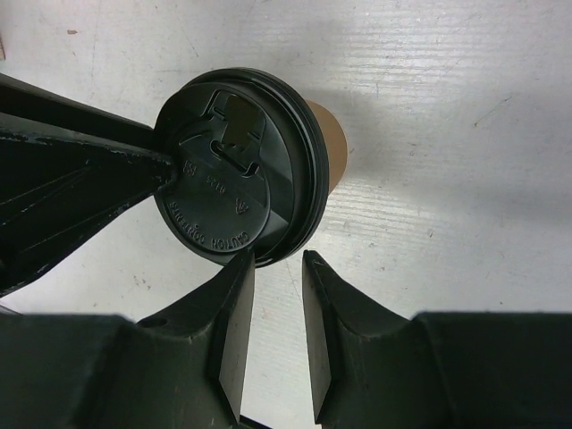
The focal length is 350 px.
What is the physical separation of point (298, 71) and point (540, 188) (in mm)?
154

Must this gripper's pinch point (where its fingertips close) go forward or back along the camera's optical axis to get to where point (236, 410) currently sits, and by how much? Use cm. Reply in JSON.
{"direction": "back", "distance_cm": 5.3}

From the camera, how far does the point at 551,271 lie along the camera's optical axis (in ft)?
0.642

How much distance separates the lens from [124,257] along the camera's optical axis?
0.352m

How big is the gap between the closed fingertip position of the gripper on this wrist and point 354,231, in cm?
10.4

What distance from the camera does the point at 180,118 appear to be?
0.151 m

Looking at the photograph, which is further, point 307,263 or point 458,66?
point 458,66

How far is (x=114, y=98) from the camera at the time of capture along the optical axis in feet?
0.976

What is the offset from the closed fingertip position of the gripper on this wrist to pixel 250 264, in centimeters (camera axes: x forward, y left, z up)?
(-2.0, 0.9, 0.0)

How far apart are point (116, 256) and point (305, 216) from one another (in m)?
0.279

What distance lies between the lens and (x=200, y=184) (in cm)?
15.8

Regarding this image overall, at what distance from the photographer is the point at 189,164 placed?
158 mm

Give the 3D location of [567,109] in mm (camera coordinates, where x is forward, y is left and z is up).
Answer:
(173, -141, 52)

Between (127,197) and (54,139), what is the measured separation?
0.037m

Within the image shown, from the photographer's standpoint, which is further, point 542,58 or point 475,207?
point 475,207

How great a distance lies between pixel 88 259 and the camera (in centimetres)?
37.9

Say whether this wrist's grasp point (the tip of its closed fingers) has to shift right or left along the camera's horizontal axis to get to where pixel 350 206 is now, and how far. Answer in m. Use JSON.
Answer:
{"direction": "right", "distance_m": 0.047}

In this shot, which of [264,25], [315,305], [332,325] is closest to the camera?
[332,325]

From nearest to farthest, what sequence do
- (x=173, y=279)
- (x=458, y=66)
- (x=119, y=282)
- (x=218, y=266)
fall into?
1. (x=458, y=66)
2. (x=218, y=266)
3. (x=173, y=279)
4. (x=119, y=282)

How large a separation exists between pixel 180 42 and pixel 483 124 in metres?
0.210

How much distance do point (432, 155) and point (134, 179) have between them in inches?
6.36

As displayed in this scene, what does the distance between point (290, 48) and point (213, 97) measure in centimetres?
10.7

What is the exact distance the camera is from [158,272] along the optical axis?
0.336m

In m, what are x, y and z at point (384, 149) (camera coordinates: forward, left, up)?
(0.216, -0.062, 0.039)

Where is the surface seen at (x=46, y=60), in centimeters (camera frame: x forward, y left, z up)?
(31.9, 21.8, 14.0)

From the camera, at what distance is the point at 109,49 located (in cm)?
28.4

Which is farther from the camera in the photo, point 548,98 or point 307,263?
point 548,98
